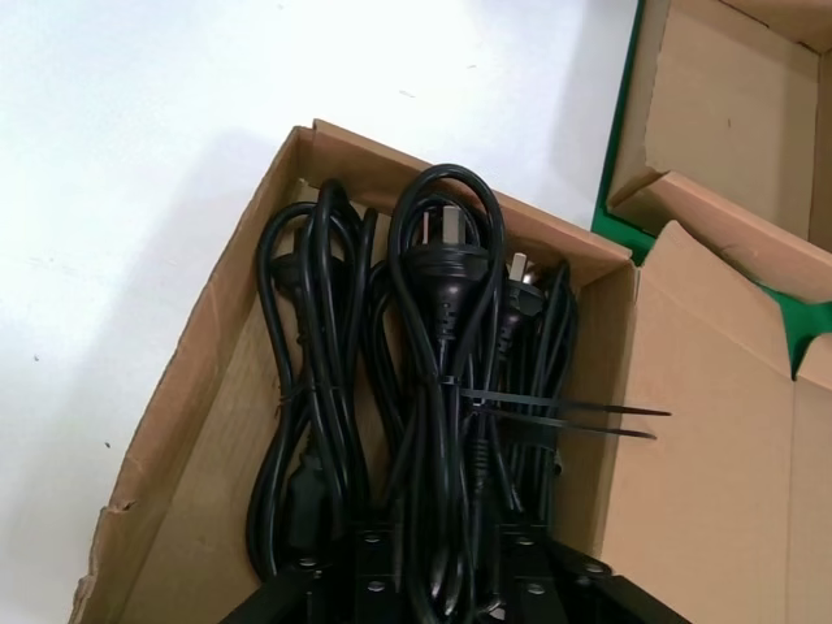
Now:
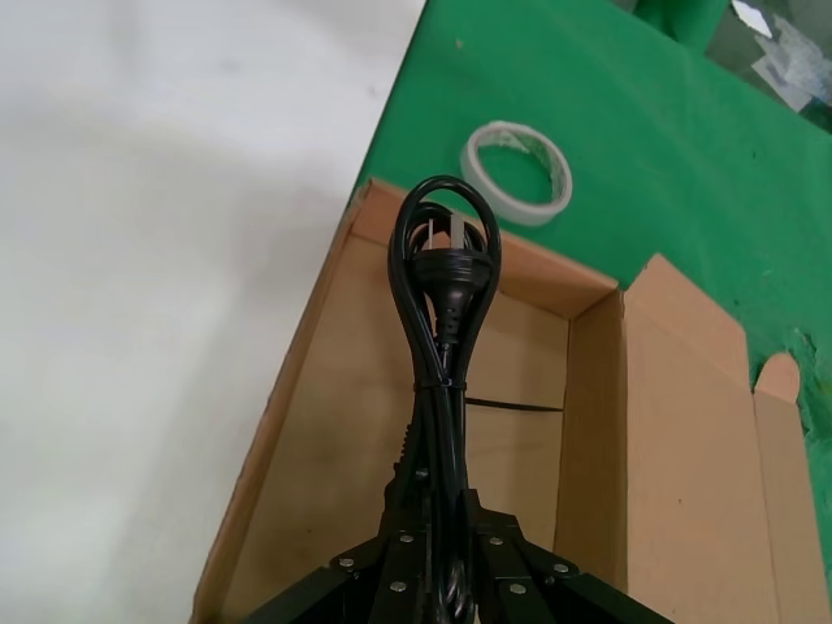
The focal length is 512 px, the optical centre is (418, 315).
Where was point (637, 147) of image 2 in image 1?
out of view
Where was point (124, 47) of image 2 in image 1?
out of view
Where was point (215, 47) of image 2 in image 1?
out of view
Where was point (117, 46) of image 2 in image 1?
out of view
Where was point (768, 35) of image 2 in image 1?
out of view
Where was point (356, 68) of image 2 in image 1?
out of view
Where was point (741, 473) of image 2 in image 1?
out of view
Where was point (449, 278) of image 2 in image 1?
moved
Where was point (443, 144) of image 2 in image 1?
out of view
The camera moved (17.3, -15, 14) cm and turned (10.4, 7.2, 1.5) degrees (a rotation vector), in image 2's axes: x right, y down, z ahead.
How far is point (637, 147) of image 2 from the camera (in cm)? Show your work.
Same point in image 1: out of view, so can't triangulate
Depth by eye ≈ 48.6 cm
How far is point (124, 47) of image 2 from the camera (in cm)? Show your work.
Same point in image 1: out of view, so can't triangulate
Depth by eye ≈ 32.3 cm
